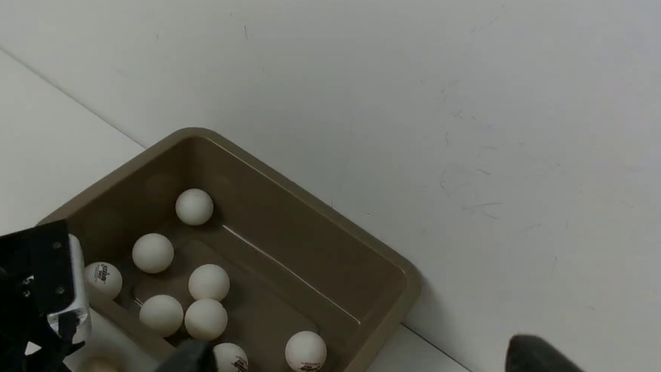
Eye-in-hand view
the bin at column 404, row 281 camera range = 0.644 m
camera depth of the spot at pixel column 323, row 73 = 0.601 m
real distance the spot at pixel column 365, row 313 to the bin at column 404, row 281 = 0.075 m
